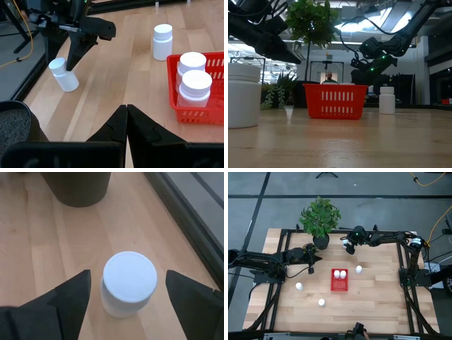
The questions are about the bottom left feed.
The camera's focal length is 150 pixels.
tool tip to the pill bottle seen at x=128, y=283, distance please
1.2 cm.

